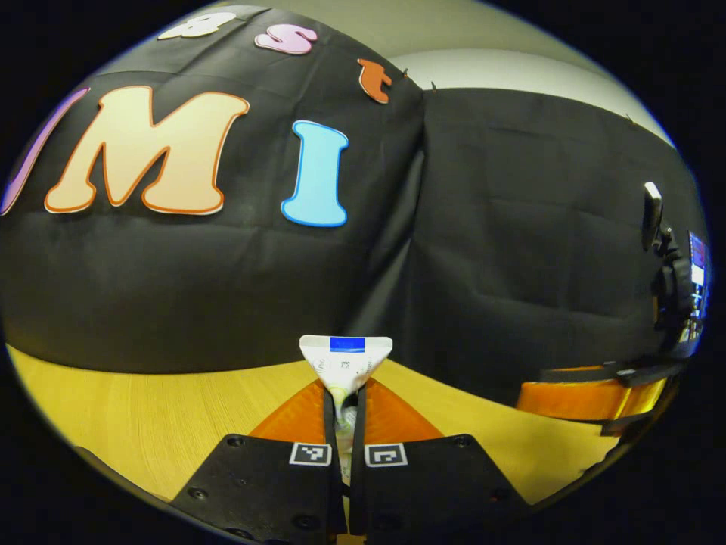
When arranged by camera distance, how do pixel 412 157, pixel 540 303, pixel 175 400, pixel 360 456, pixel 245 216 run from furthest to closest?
pixel 412 157, pixel 540 303, pixel 245 216, pixel 175 400, pixel 360 456

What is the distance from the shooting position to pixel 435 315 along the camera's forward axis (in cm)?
70.1

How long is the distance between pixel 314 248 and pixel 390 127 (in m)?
0.515

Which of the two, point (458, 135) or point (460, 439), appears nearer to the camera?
point (460, 439)

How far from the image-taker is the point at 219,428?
22.5 centimetres

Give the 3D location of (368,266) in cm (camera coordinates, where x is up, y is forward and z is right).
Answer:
(2.0, 64.7, 1.5)

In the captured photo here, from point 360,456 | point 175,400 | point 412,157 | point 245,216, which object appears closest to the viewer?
point 360,456

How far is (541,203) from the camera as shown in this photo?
551mm

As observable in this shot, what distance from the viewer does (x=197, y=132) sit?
0.283 meters

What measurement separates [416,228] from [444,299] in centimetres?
26.8

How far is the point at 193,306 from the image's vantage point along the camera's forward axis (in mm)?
339

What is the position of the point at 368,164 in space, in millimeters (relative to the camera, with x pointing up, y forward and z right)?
(327, 589, 19)

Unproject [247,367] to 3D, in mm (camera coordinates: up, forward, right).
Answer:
(-225, 428, -239)

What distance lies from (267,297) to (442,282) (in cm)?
48.5

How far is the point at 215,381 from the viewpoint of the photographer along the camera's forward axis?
34.1 centimetres

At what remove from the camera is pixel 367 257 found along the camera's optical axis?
63.3 cm

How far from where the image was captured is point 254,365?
44.0cm

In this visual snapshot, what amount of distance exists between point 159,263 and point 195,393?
25.3 cm

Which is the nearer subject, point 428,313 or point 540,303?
point 540,303

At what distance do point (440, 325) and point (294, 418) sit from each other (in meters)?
0.673

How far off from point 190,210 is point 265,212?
148 millimetres

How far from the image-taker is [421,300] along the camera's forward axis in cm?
73.0

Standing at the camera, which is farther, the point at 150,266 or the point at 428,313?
the point at 428,313
